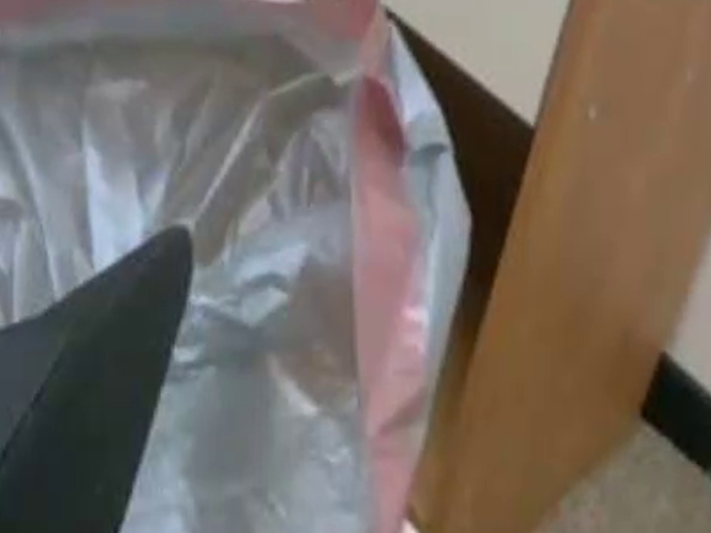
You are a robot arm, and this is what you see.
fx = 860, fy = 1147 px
For this image, determine the depth of the point at (224, 89). Give it in cm. Number only.
29.0

Which is closer to where the photo was taken from, the point at (690, 366) or the point at (230, 389)?
point at (230, 389)

How much distance lies between the point at (443, 521) and the point at (230, 389), point to point? Give it in cm. Number only.
31.4

Given the point at (4, 405) and the point at (591, 323), return the one farther from the camera.
point at (591, 323)

What's the 3D distance the point at (591, 323) to the point at (443, 500)? Give it in cm. Number only.
13.7

Can you tell how far the point at (443, 500) is from the camera? Give it in cm. Number only.
53.0

